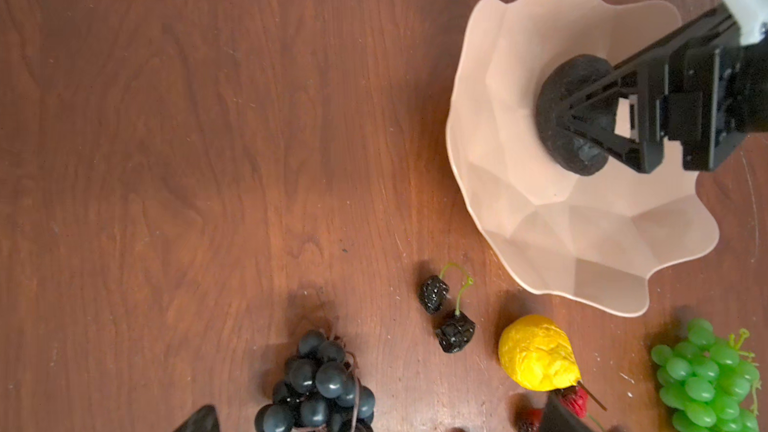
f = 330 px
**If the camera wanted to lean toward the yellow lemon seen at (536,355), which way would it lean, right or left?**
right

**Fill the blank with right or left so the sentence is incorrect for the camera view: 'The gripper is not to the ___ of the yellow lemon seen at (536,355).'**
left

